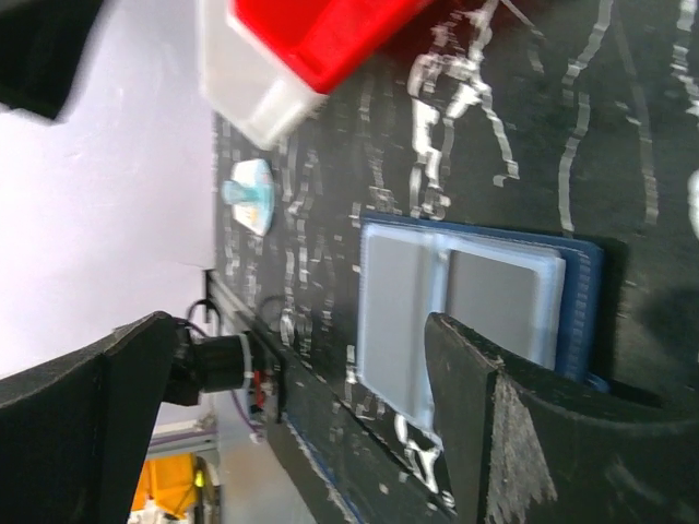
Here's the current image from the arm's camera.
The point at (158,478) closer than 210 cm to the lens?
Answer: Yep
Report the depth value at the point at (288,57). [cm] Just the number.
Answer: 26.1
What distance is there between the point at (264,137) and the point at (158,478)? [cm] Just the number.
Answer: 79.9
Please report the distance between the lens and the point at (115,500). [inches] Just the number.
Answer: 3.9
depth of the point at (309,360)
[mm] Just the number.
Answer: 391
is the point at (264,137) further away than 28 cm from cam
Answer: Yep
